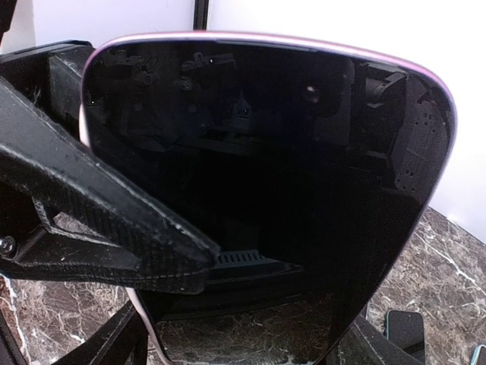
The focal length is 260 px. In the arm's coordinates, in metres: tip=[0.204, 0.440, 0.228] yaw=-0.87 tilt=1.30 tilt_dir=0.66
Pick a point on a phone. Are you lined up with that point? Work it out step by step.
Phone: pixel (404, 326)
Where the gripper would land if it went straight down: below the image
Error right in the image ≈ 0.268 m
Error up in the image ≈ 0.038 m
Image right, in the arm's axes = (cos(yaw), sin(yaw)) = (cos(-0.87), sin(-0.87)) = (0.645, -0.764)
Image up, in the arm's axes = (-sin(yaw), cos(yaw)) = (0.764, 0.645)
Move = error right × image right + error up × image up = 0.268 × (0.645, -0.764) + 0.038 × (0.764, 0.645) = (0.202, -0.180) m
Target = tip + move = (0.204, 0.440) + (0.202, -0.180) = (0.406, 0.260) m
Length of the move = √(0.202² + (-0.180)²) = 0.271 m
Lined up (within 0.02 m)? 0.271 ≥ 0.02, so no
